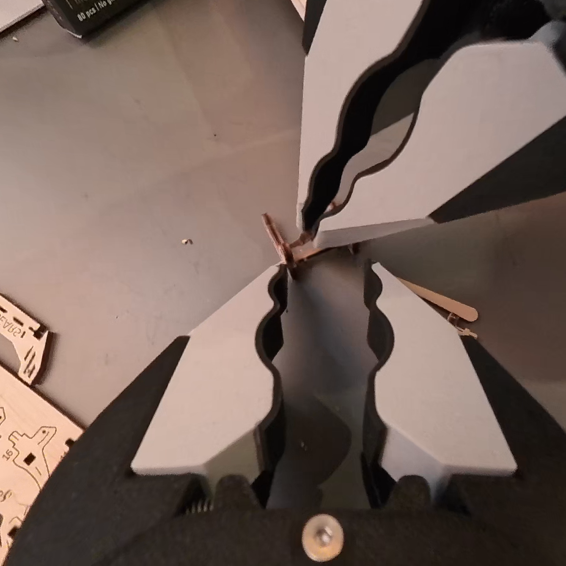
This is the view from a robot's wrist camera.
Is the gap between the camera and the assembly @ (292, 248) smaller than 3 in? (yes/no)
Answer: No
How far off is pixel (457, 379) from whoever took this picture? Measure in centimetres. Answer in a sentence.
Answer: The depth of pixel (457, 379) is 7.4 cm.
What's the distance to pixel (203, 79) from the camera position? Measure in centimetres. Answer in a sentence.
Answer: Seen from the camera, pixel (203, 79) lies at a depth of 20.5 cm.
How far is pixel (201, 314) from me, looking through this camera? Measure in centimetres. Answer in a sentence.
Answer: The camera is separated from pixel (201, 314) by 16.1 cm.
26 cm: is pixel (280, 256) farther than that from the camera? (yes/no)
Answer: No
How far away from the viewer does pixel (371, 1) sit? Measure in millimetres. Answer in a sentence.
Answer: Pixel (371, 1) sits 81 mm from the camera.
